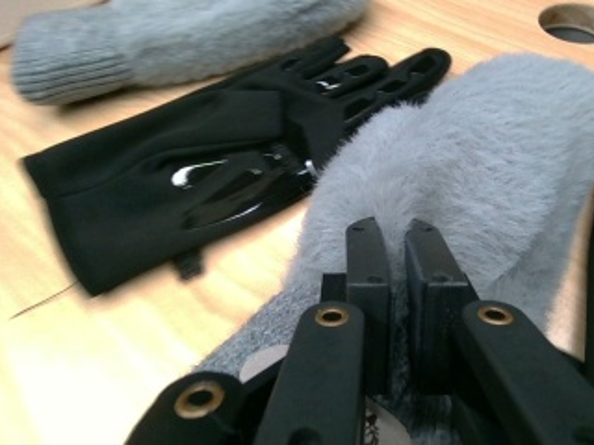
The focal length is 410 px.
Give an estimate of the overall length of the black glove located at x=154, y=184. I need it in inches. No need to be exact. 9 in.
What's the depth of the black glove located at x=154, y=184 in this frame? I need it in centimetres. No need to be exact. 19 cm.
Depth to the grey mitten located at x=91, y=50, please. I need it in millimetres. 228 mm.
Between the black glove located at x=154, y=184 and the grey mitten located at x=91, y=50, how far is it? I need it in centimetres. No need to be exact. 10 cm.
